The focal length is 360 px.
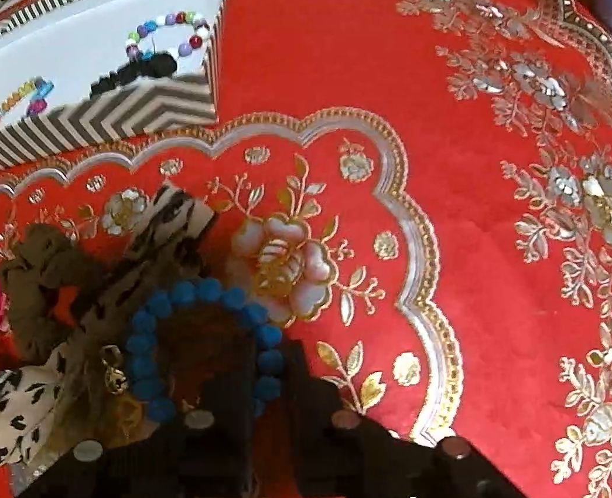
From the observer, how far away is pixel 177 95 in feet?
0.515

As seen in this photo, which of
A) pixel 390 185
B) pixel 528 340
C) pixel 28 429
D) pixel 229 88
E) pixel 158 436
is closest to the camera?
pixel 158 436

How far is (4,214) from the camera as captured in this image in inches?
6.49

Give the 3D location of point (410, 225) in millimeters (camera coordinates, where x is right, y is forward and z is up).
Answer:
(47, 156, 10)

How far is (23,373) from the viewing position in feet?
0.319

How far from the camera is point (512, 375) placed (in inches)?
5.01

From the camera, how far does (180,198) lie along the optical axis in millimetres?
121

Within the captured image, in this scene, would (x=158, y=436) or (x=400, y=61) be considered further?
(x=400, y=61)

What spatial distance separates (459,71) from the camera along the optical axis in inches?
7.97

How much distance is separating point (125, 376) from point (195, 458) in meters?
0.070

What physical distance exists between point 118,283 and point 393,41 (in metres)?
0.226

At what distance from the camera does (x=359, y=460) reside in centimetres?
6.8

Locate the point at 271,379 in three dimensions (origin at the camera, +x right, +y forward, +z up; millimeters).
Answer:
(-12, 121, -46)

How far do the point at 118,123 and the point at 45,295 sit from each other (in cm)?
10.0

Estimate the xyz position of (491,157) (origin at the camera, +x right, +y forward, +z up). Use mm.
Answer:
(102, 172, 49)

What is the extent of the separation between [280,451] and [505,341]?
0.102 metres

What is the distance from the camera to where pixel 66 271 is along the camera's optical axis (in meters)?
0.126

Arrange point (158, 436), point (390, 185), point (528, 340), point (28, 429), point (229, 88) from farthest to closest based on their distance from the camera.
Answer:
point (229, 88), point (390, 185), point (528, 340), point (28, 429), point (158, 436)

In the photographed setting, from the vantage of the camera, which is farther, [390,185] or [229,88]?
[229,88]

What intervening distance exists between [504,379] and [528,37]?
0.284 metres

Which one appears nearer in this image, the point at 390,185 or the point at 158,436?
the point at 158,436

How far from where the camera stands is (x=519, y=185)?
165 millimetres

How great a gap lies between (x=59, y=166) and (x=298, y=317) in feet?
0.558
